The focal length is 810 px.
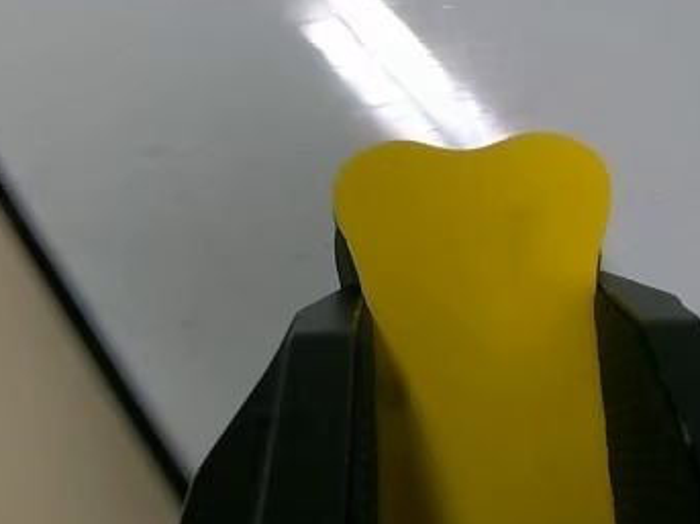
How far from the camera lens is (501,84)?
0.449 feet

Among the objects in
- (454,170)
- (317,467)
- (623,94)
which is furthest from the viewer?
(623,94)

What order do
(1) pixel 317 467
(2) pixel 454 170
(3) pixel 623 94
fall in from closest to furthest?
(1) pixel 317 467
(2) pixel 454 170
(3) pixel 623 94

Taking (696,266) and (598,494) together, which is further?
(696,266)

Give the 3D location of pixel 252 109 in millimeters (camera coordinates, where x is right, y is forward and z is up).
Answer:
(-17, 144, 27)

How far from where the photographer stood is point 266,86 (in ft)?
0.473

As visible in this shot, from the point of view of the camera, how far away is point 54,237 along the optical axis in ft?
0.478

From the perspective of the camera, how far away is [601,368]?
87 mm

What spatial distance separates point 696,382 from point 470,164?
0.039 metres

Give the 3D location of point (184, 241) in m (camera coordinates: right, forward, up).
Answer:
(-0.028, 0.141, 0.004)

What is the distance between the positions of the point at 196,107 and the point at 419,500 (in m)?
0.088

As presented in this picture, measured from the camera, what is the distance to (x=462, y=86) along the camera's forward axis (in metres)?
0.138

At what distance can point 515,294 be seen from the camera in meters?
0.091

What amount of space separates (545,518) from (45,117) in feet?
0.379

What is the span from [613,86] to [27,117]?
0.106m

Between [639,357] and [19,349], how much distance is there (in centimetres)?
11.1

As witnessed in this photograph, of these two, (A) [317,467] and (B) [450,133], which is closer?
(A) [317,467]

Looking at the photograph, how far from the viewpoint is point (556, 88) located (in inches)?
5.31

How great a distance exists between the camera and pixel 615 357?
0.082 m

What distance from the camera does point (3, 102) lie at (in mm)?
153

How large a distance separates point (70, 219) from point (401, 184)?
0.245 feet

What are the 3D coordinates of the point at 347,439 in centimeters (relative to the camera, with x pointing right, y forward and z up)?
(0.0, 6.8, -1.5)

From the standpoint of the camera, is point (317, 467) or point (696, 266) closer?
point (317, 467)
